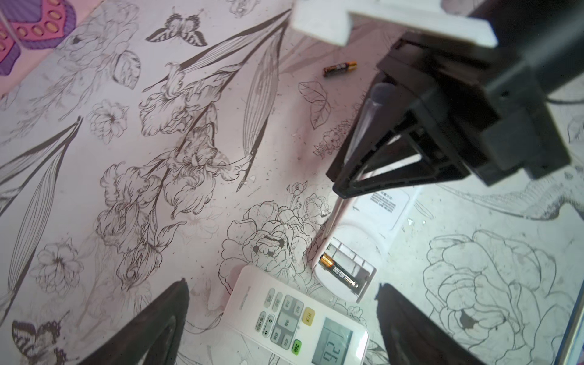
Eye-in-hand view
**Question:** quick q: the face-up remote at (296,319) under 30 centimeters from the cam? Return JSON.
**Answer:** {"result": true}

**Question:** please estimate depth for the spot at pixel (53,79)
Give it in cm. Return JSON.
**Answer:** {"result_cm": 28.3}

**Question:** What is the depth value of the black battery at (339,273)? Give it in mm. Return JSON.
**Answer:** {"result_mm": 206}

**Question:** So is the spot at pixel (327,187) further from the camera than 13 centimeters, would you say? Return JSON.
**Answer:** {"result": true}

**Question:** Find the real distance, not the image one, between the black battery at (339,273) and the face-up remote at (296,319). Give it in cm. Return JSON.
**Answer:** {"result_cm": 5.7}

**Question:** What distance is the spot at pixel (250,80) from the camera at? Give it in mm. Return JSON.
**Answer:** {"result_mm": 274}

